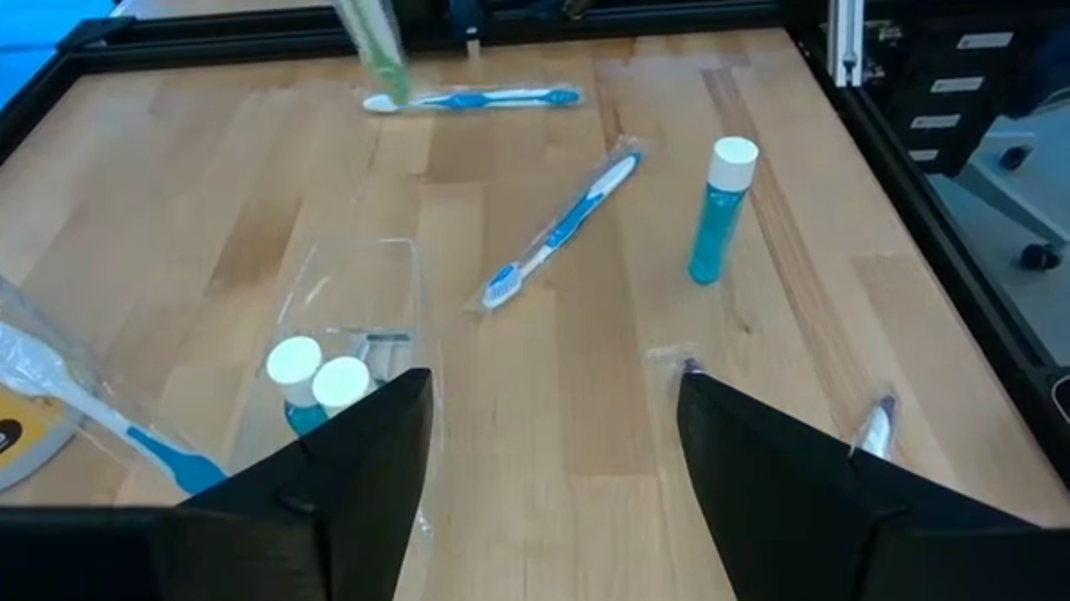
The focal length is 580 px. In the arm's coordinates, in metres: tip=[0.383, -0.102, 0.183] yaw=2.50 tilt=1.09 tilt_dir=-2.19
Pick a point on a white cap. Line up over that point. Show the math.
White cap: at (736, 152)
Spot straight below the gripper: below the picture
Error right in the picture ≈ 0.110 m
Error up in the picture ≈ 0.201 m
Picture right, in the arm's axes = (cos(yaw), sin(yaw)) = (cos(2.50), sin(2.50)) = (-0.801, 0.598)
Picture up, in the arm's axes = (-sin(yaw), cos(yaw)) = (-0.598, -0.801)
Move = error right · picture right + error up · picture up = 0.110 · (-0.801, 0.598) + 0.201 · (-0.598, -0.801) = (-0.208, -0.095) m
Target = tip + move = (0.383, -0.102) + (-0.208, -0.095) = (0.175, -0.197) m
Distance to move = √((-0.208)² + (-0.095)²) = 0.229 m
Lined up already (within 0.02 m)? 0.229 ≥ 0.02, so no
